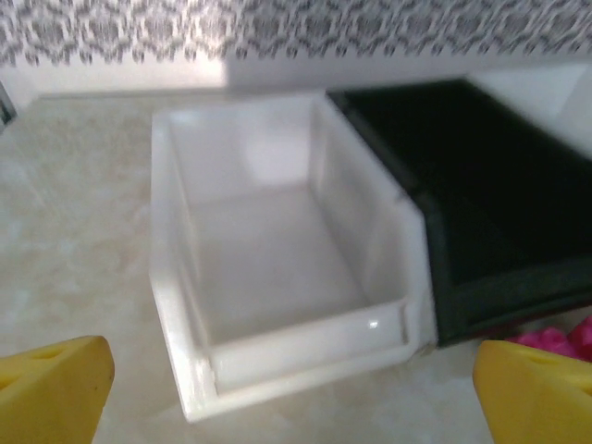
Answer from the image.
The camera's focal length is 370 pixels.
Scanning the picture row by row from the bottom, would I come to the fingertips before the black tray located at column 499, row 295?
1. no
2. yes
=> 2.
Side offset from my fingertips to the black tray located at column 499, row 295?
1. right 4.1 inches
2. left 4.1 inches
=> 1.
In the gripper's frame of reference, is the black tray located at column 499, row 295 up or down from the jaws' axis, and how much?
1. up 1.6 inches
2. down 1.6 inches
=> 2.
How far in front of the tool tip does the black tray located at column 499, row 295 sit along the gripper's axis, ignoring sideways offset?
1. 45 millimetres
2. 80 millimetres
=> 2.
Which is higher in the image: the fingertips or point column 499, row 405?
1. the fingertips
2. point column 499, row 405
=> 1.
